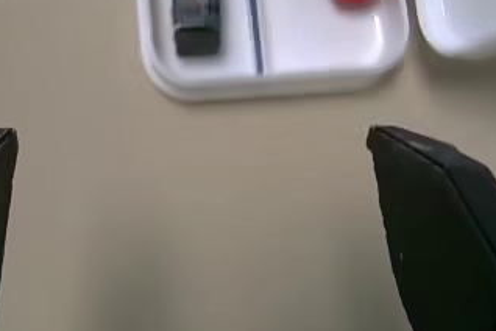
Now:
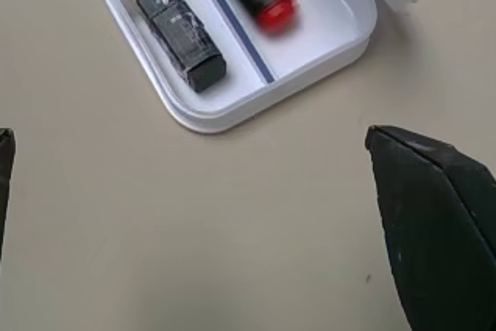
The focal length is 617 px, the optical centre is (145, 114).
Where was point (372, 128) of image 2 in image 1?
on the gripper
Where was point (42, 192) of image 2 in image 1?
out of view
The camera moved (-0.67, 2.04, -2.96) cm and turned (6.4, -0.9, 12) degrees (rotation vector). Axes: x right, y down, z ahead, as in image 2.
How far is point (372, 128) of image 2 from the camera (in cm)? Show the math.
In image 1: it moves with the camera, so can't triangulate
Estimated depth ≈ 12.1 cm
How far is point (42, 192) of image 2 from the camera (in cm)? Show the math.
In image 1: out of view, so can't triangulate
Estimated depth ≈ 22.8 cm
